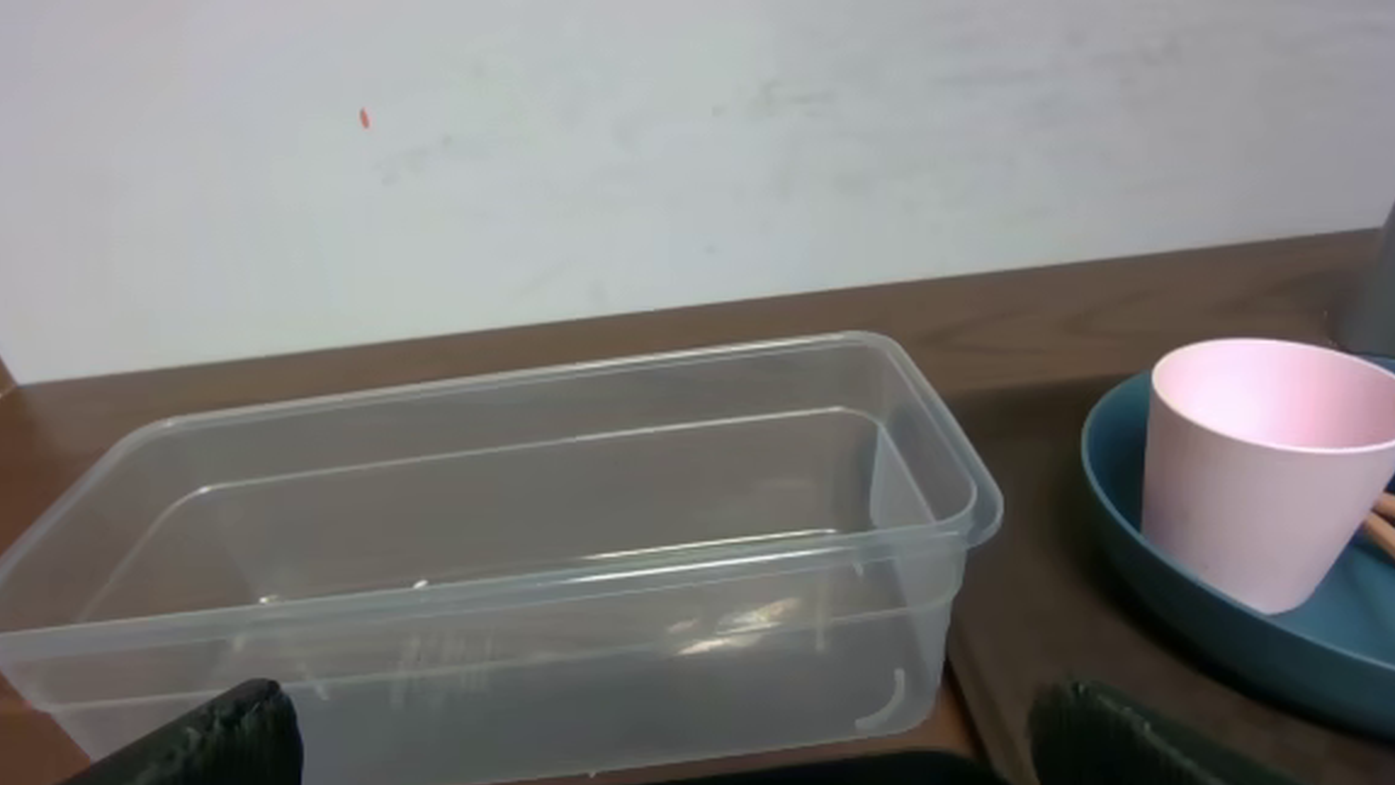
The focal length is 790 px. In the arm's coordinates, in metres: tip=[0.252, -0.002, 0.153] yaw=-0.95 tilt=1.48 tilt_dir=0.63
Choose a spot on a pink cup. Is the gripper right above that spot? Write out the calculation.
Pink cup: at (1289, 424)
Spot straight below the gripper: below the picture
Error right in the picture ≈ 0.221 m
Error up in the picture ≈ 0.181 m
Picture right, in the arm's axes = (cos(yaw), sin(yaw)) = (cos(-0.95), sin(-0.95)) = (0.582, -0.813)
Picture up, in the arm's axes = (-sin(yaw), cos(yaw)) = (0.813, 0.582)
Move = error right × picture right + error up × picture up = 0.221 × (0.582, -0.813) + 0.181 × (0.813, 0.582) = (0.276, -0.074) m
New position = tip + move = (0.252, -0.002) + (0.276, -0.074) = (0.528, -0.076) m
Length of the move = √(0.276² + (-0.074)²) = 0.286 m
Lined up (within 0.02 m)? 0.286 ≥ 0.02, so no
